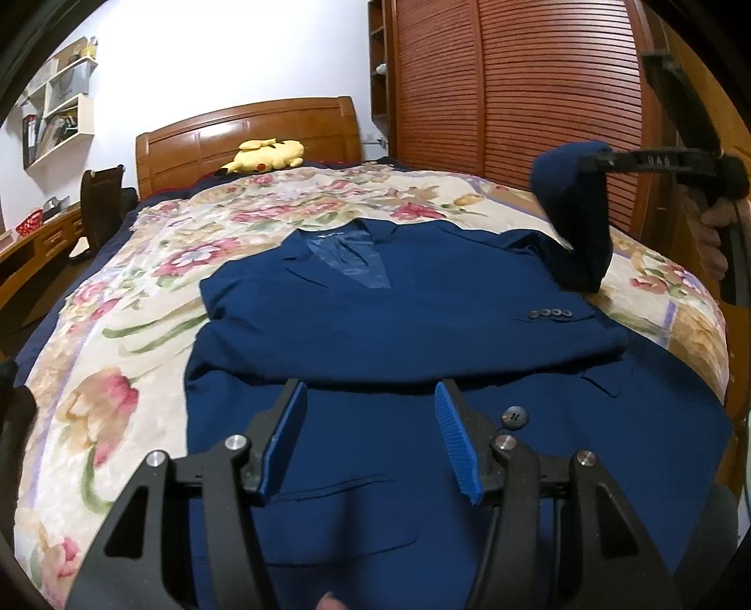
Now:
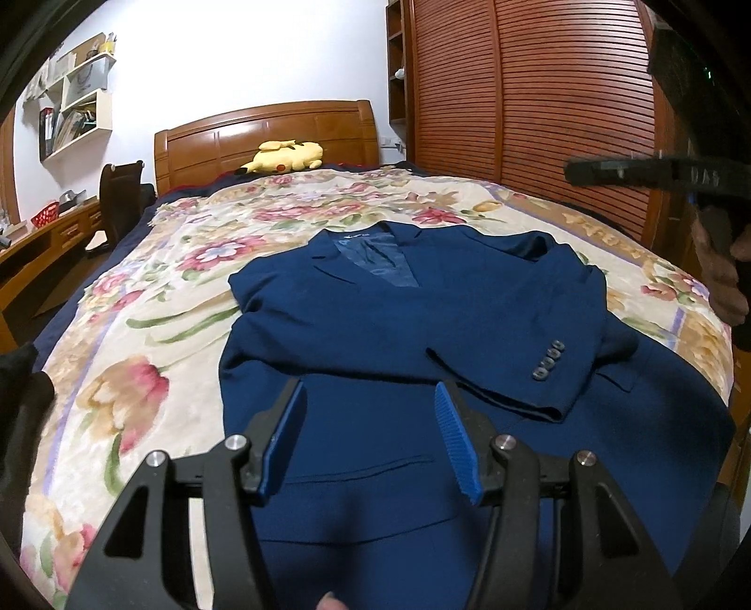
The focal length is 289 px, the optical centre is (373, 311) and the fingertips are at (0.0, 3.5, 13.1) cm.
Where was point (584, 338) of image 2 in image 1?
[570, 337]
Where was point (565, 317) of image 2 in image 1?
[549, 315]
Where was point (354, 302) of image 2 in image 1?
[322, 305]
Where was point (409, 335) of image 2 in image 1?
[383, 339]
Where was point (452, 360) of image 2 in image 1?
[430, 364]
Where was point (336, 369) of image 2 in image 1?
[302, 377]
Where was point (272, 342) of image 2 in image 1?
[233, 351]
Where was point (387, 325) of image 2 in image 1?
[354, 330]
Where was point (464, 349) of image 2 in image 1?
[440, 353]
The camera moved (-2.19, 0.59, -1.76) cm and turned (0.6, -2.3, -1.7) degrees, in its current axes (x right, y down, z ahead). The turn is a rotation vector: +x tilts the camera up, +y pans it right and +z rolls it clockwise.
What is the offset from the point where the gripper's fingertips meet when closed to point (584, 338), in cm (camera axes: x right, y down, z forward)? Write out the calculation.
In image 1: (570, 337)
Lens distortion: too large to triangulate
Depth ≈ 22.5 cm
Right of the camera ≈ 20.5 cm
Down from the camera ≈ 2.6 cm
From the fingertips = (right, down, depth) - fingertips = (20.5, 2.6, 22.5) - (0.0, 3.5, 13.1) = (20.5, -0.9, 9.4) cm
Is that point where the fingertips would close? no
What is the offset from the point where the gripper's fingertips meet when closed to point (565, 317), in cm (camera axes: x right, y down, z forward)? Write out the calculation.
In image 1: (549, 315)
Lens distortion: too large to triangulate
Depth ≈ 26.1 cm
Right of the camera ≈ 20.6 cm
Down from the camera ≈ 0.6 cm
From the fingertips = (right, down, depth) - fingertips = (20.6, 0.6, 26.1) - (0.0, 3.5, 13.1) = (20.6, -2.9, 13.0) cm
Is that point where the fingertips would close? no
